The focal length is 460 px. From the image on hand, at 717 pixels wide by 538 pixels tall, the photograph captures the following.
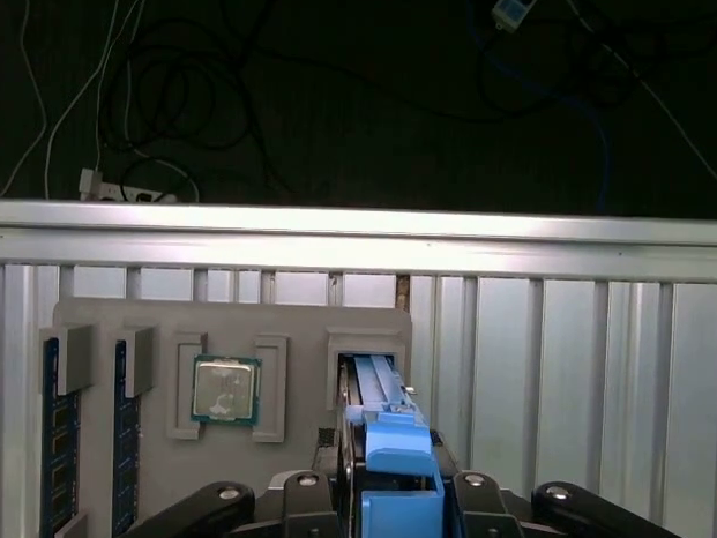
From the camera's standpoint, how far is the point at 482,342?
0.890 ft

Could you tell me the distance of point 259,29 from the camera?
1.082 m

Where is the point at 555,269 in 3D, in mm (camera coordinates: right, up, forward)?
(117, 0, 271)

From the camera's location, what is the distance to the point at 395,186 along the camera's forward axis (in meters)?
1.098

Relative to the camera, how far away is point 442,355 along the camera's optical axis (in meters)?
0.271

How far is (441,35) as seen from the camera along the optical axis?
3.579ft

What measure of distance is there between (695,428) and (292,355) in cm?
24.8

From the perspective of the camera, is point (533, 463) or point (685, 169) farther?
point (685, 169)

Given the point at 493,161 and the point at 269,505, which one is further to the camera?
the point at 493,161

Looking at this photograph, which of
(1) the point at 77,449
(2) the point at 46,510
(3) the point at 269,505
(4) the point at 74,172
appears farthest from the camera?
(4) the point at 74,172

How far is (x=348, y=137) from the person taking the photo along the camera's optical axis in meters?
1.093

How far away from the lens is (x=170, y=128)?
108.7 cm

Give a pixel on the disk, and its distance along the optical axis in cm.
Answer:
(373, 388), 17.3 cm

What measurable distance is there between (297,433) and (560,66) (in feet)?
3.775

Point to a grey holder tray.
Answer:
(101, 320)

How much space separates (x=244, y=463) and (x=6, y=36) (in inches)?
52.18

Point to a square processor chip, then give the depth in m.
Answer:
(225, 390), 0.247 m

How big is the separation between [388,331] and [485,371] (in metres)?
0.066

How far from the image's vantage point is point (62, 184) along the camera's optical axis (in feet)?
3.564

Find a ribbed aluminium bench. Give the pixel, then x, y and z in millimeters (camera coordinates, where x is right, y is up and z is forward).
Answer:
[540, 371], at (109, -61, 272)

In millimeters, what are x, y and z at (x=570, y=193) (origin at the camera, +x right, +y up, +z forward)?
(519, 185, 1114)
